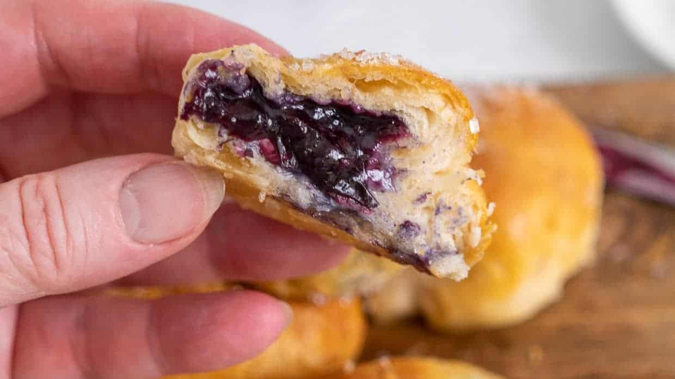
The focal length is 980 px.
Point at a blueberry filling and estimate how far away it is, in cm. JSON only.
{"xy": [301, 132], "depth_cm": 16.0}
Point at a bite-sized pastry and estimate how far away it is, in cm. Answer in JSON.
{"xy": [342, 149], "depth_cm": 16.1}
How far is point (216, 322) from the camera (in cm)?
19.6
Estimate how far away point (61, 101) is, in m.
0.210
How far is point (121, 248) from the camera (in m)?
0.160
